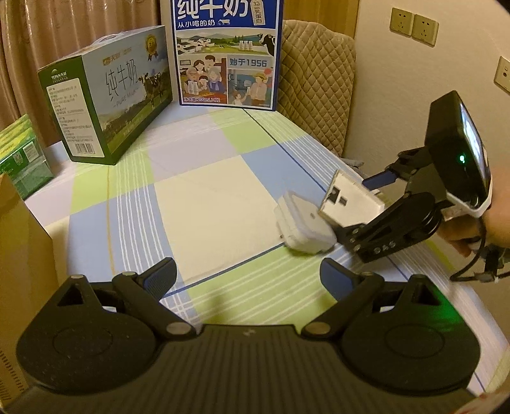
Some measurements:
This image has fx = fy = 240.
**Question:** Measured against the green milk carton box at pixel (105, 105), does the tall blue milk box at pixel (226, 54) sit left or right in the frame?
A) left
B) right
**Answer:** B

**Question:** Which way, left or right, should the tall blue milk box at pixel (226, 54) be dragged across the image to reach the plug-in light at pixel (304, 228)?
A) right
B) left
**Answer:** A

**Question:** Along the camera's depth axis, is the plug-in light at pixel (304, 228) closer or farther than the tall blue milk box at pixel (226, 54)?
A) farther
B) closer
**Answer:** B

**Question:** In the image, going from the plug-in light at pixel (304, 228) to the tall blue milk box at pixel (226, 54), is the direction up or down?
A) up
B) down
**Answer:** A

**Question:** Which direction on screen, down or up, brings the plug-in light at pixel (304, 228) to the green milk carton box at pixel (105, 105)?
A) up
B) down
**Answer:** A

